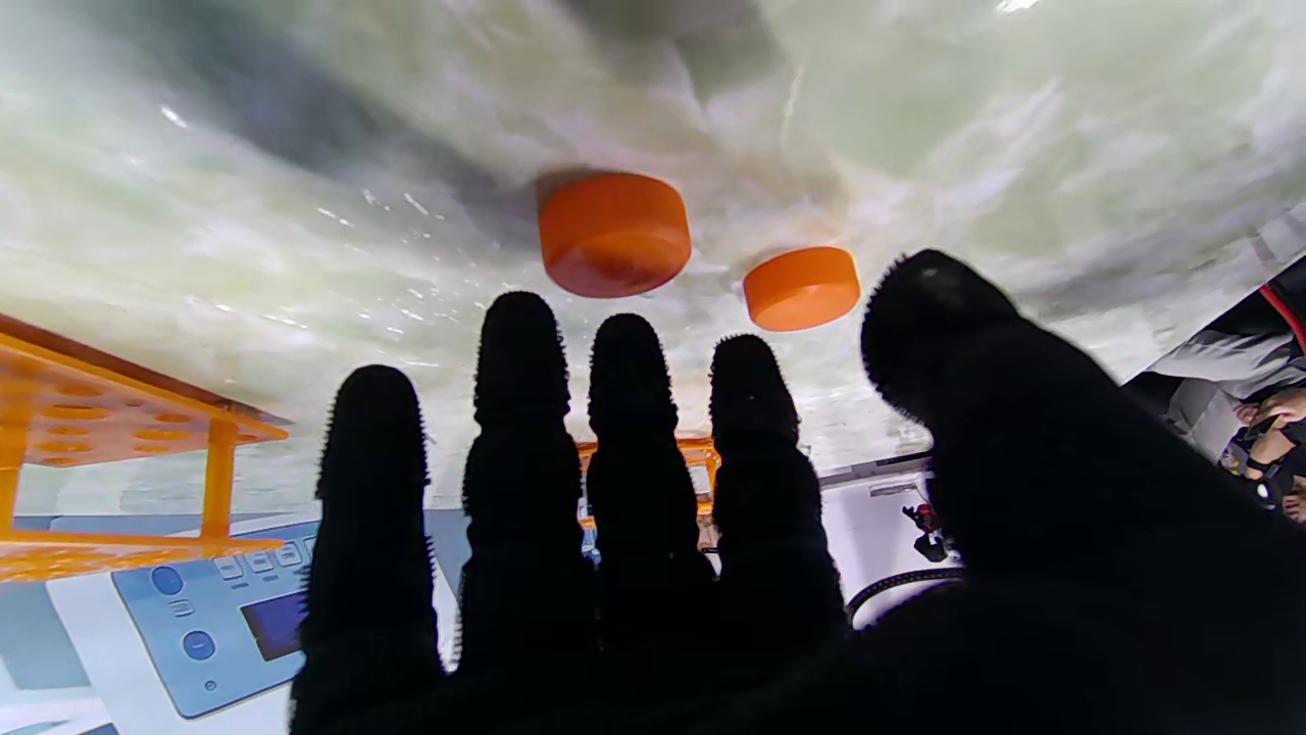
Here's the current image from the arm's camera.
What's the actual width across the orange cap located at [614, 223]? (Unit: millimeters) Return JSON.
Answer:
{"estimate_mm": 32}
Tell me how far into the scene the orange cap located at [614, 223] sits, measured from the camera. (Unit: millimeters) Return JSON.
Answer:
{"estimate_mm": 114}
